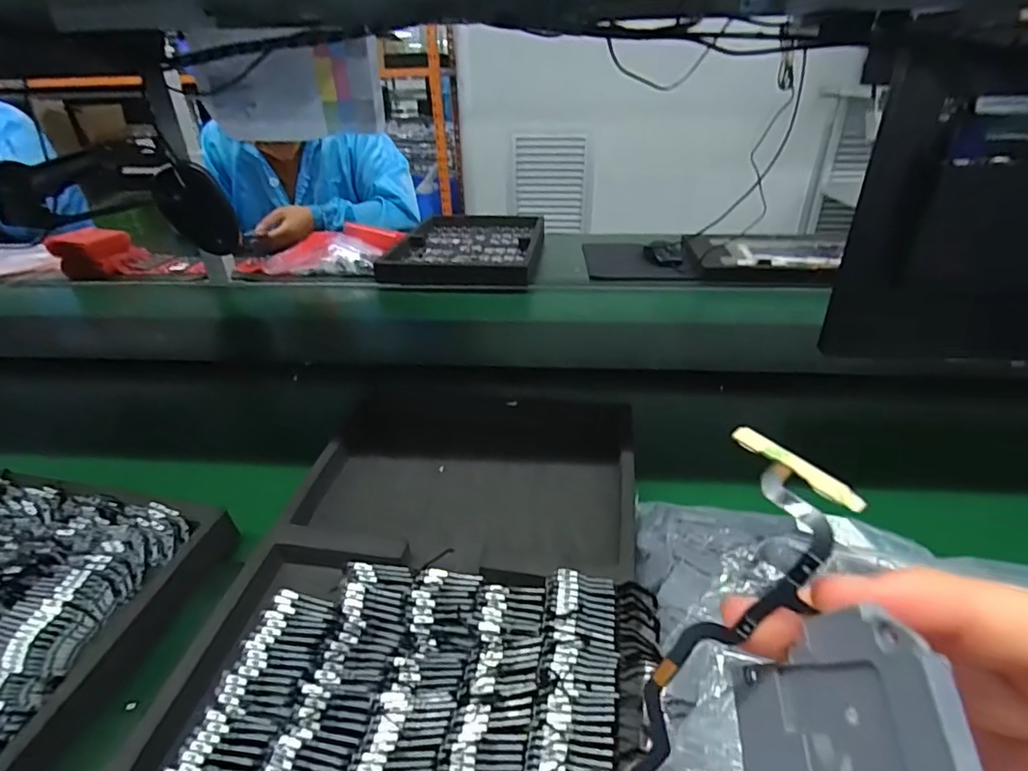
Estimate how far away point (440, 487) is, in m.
0.487
